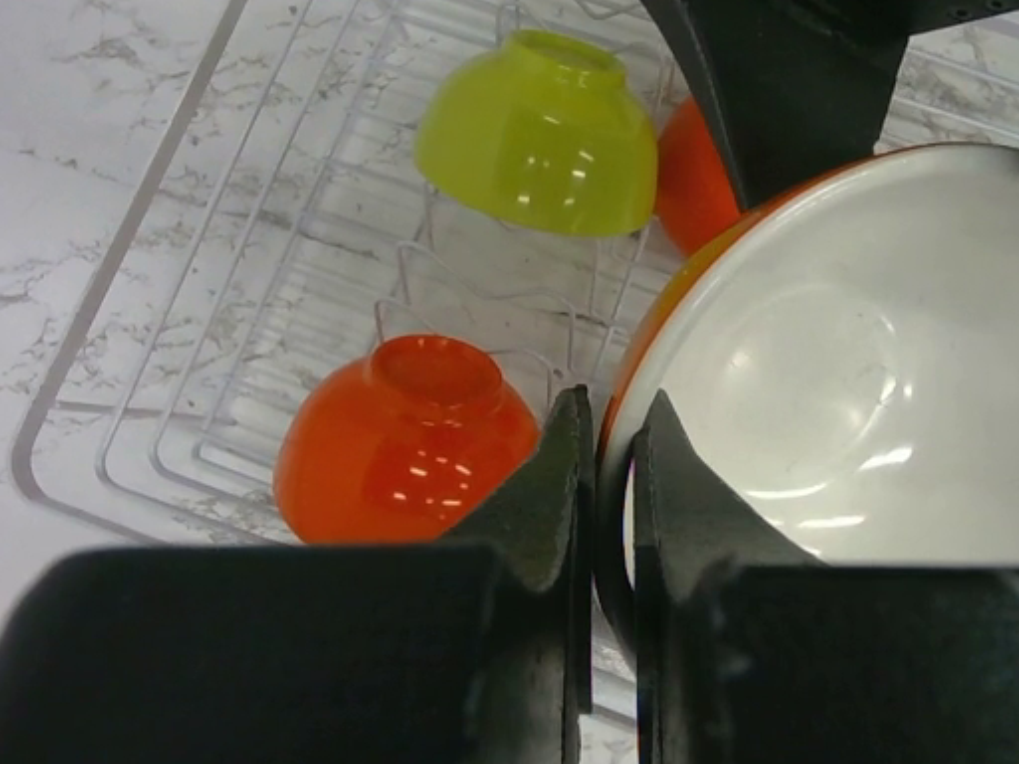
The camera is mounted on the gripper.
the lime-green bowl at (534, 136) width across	9.5 centimeters.
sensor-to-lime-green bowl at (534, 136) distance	30.6 centimeters.
